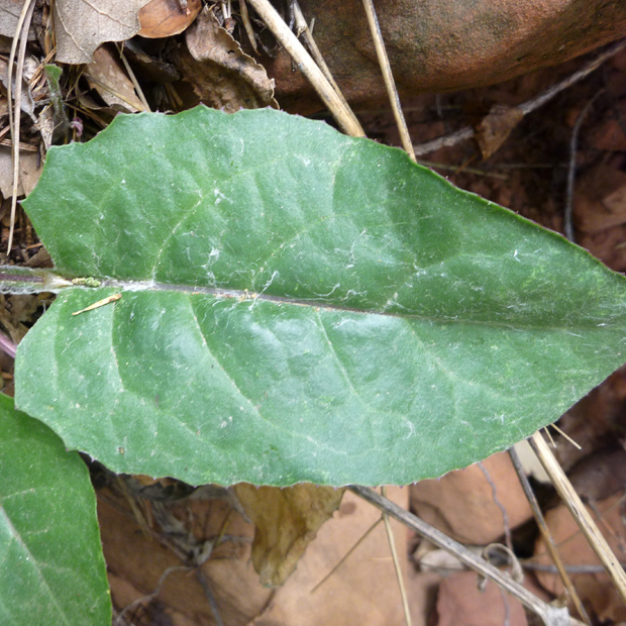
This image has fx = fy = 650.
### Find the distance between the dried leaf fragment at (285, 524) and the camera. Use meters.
Approximately 0.15 m.

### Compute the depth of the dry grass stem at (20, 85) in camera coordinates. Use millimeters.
It's 129 mm away.

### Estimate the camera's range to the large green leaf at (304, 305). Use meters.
The large green leaf at (304, 305) sits about 0.11 m away.

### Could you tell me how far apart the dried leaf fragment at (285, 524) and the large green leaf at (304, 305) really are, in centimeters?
Roughly 7 cm.

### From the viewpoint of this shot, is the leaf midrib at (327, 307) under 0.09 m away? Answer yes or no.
No.

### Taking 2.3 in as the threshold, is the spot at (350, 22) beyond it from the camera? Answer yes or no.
Yes.

